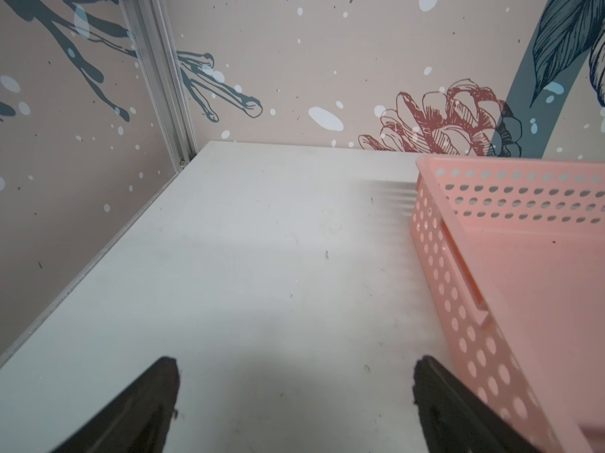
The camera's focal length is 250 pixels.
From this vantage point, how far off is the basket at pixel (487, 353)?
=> 15 centimetres
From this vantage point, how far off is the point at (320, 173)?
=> 40 centimetres
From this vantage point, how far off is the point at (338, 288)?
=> 24 centimetres
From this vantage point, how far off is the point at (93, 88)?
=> 31 centimetres
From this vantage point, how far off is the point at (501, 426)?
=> 7 centimetres
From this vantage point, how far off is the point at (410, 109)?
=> 42 centimetres
